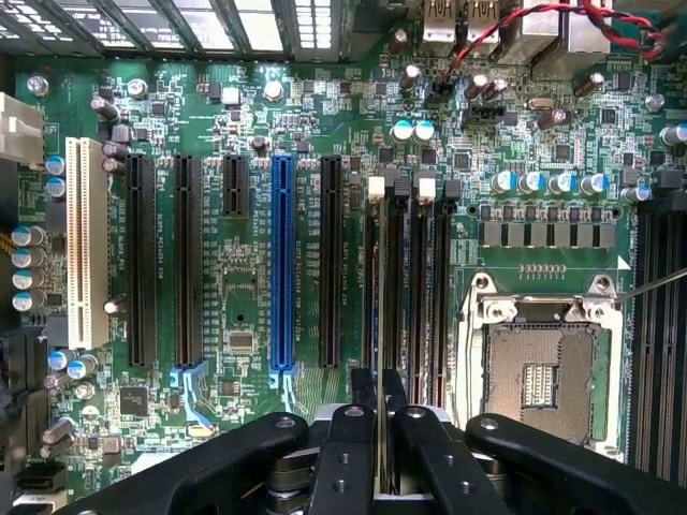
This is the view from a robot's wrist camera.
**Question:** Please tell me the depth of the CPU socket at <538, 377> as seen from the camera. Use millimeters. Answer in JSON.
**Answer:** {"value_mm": 191}

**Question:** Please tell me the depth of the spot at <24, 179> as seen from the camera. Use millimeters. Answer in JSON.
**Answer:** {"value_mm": 180}

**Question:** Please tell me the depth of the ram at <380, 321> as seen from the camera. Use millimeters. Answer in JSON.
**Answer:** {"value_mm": 184}

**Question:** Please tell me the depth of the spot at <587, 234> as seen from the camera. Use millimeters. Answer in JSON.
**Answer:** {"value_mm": 184}

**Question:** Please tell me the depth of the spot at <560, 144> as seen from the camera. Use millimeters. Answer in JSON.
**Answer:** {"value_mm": 188}

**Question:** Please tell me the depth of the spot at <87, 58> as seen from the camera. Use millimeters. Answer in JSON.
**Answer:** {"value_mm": 180}

